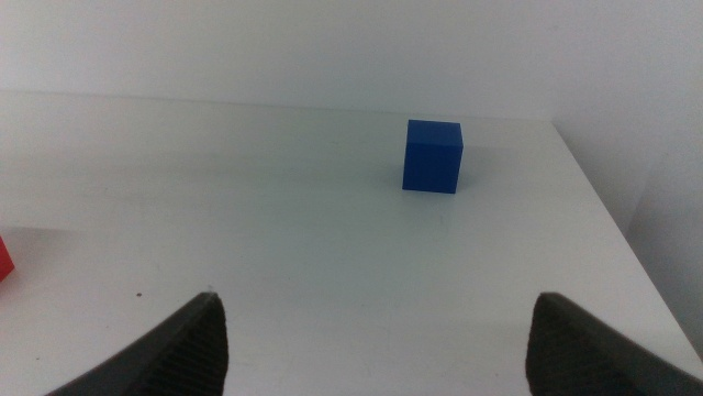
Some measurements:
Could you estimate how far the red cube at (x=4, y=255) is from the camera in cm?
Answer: 35.2 centimeters.
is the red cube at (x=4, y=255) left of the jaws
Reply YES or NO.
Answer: YES.
